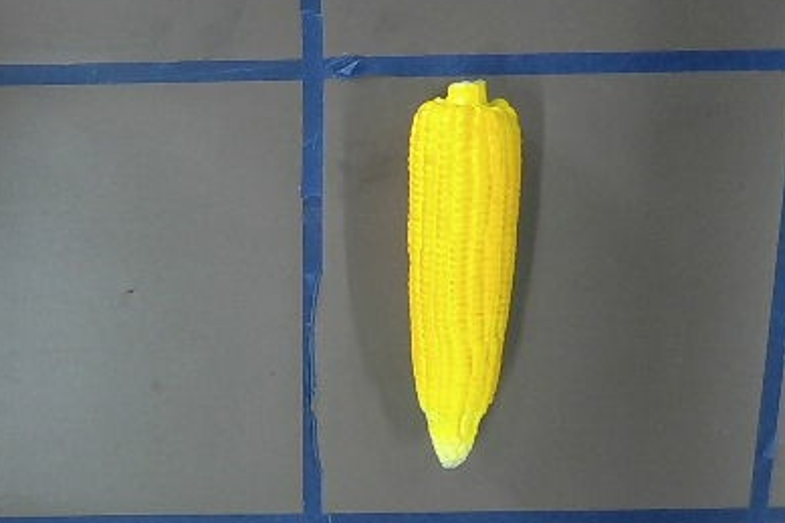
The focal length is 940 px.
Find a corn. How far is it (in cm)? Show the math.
Pixel: (467, 273)
Opposite edges: (459, 465), (467, 82)
Span in pixels = √((467 − 459)² + (465 − 82)²) = 383 px
Real span ≈ 18.5 cm
Distance = focal length × real span ÷ span in pixels = 940 × 18.5 ÷ 383 = 45.4 cm
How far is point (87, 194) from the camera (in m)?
0.461
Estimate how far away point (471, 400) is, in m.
0.445
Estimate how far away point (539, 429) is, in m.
0.487
